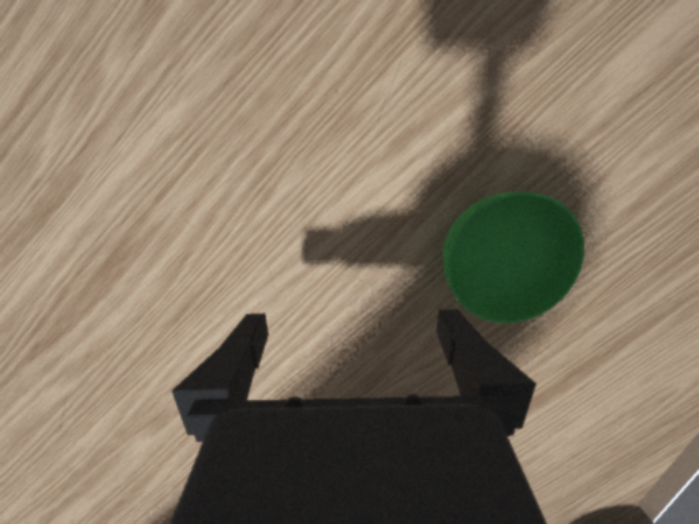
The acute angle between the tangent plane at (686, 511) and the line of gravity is 90°.
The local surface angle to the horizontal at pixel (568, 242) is 82°.
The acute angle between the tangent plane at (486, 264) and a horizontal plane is 0°.
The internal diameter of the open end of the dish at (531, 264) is 7 centimeters.
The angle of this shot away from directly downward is 17°.
